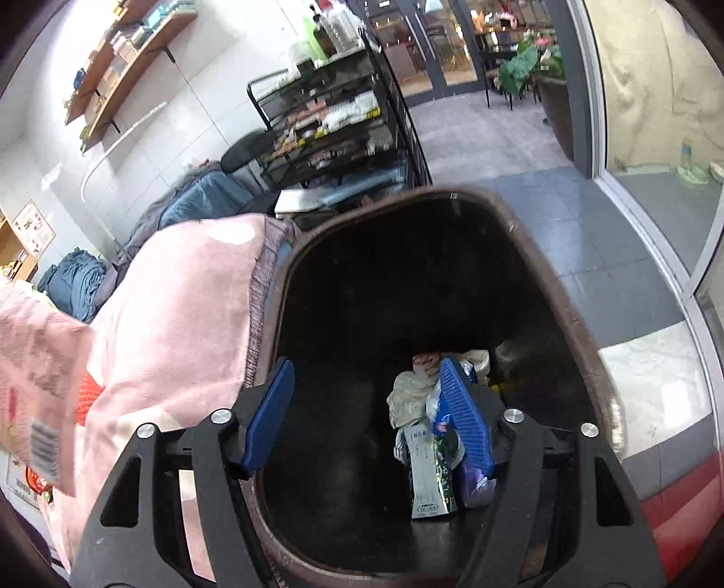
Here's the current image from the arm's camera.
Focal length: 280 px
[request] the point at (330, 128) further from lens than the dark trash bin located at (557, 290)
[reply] Yes.
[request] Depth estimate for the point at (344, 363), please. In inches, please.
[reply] 12.0 in.
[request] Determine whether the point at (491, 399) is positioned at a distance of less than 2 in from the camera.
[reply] No.
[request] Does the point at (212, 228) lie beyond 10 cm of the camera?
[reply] Yes.
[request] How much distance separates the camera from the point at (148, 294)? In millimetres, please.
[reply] 230 mm.
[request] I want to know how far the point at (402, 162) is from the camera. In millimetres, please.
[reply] 691 mm.
